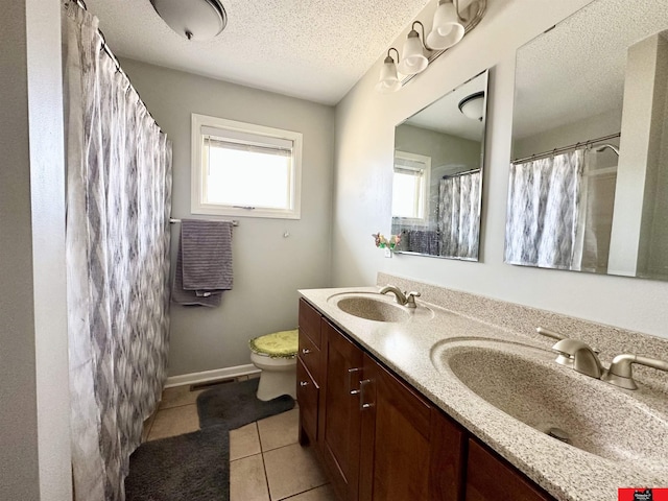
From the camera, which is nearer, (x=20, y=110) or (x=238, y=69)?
(x=20, y=110)

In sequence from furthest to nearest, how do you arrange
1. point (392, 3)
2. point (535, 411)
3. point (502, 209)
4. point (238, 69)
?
point (238, 69), point (392, 3), point (502, 209), point (535, 411)

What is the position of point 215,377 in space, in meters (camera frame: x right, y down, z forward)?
(-0.98, 1.05, 2.11)

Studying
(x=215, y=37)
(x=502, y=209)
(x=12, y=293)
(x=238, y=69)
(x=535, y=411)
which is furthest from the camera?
(x=238, y=69)

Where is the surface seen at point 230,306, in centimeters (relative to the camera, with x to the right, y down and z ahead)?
(-87, 47, 214)

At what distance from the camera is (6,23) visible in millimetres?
479

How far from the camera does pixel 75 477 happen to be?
804mm

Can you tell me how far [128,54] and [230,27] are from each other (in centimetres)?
84

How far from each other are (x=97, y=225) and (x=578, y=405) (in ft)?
4.98

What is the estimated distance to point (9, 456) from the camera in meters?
0.50

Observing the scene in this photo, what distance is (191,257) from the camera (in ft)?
6.36

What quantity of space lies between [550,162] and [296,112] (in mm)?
1976

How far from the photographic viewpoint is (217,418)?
165cm

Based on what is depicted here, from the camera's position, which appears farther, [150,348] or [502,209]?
[150,348]

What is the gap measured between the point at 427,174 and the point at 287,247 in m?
1.35

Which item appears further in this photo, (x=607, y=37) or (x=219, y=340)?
(x=219, y=340)

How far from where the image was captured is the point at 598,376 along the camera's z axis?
625mm

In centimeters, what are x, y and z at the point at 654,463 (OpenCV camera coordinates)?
(55, 37, 44)

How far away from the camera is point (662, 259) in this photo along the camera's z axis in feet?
2.06

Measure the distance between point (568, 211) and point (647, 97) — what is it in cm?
31

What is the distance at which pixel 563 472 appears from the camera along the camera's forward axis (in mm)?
372

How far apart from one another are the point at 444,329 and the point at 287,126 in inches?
80.2

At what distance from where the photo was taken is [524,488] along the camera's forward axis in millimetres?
396
